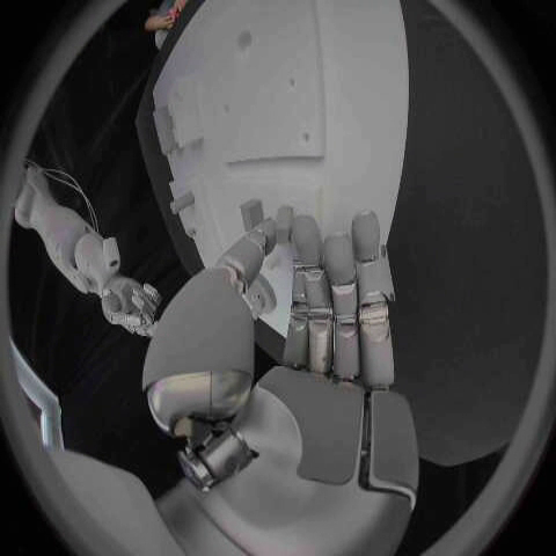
Q: What distance is the surface at (156,258) from the camera at?
A: roughly 103.0 centimetres
Q: What distance is the surface at (356,161) from the camera at?
A: roughly 8.7 centimetres
Q: What distance is the surface at (314,105) from the camera at?
A: roughly 7.6 centimetres
Q: What distance is the surface at (227,122) from the camera at?
A: roughly 11.8 centimetres
Q: What distance is the surface at (402,386) from the camera at?
A: roughly 16.2 centimetres
Q: What distance is the surface at (190,159) from the camera at?
A: roughly 19.1 centimetres
